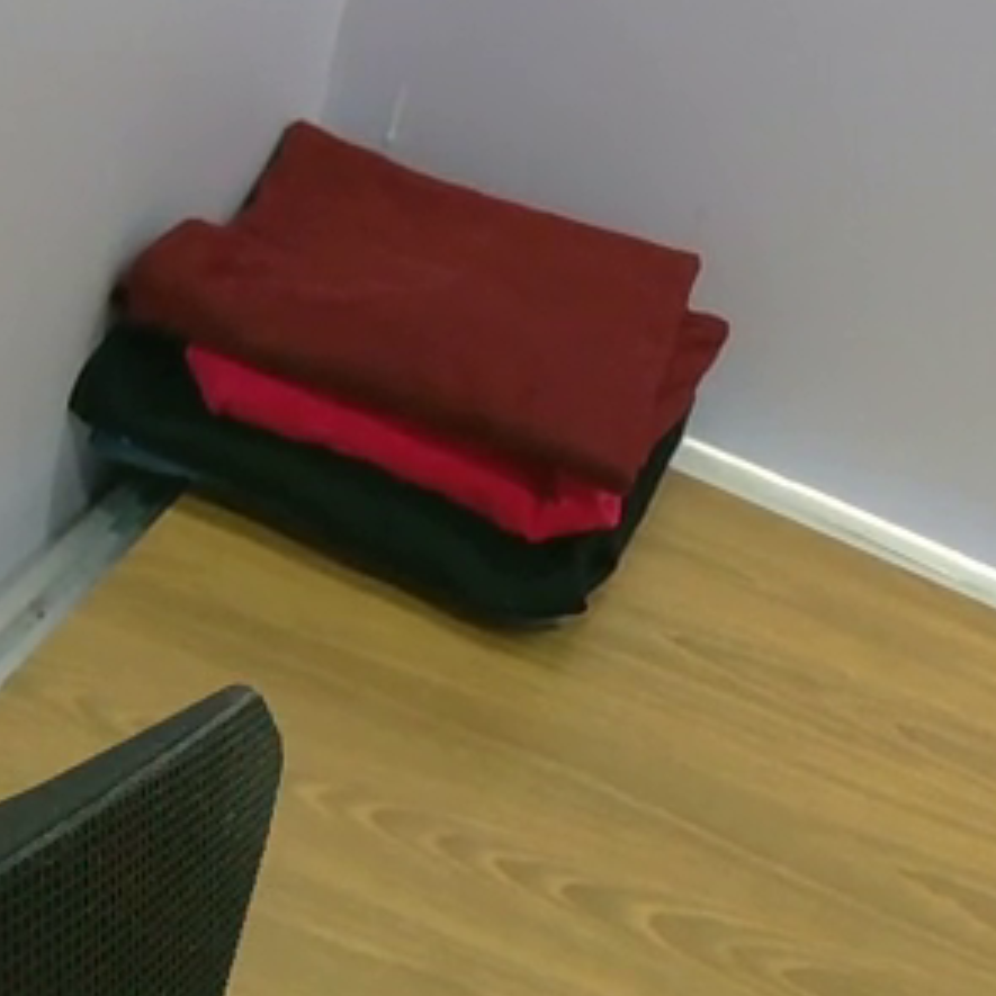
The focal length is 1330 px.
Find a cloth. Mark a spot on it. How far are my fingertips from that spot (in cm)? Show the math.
Where the fingertips would meet: at (646, 700), depth ≈ 14.9 cm
Cloth: at (437, 302), depth ≈ 58.0 cm
Ahead = object depth - fingertip depth = 58.0 - 14.9 = 43.1 cm
Right of the fingertips ≈ -10.9 cm
Down from the fingertips ≈ -12.8 cm
Total distance = sqrt(ahead^2 + right^2 + down^2) = sqrt(43.1^2 + (-10.9)^2 + (-12.8)^2) = 46.3 cm
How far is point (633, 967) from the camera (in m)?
0.488
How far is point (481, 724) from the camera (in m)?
0.551
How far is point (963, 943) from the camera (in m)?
0.559
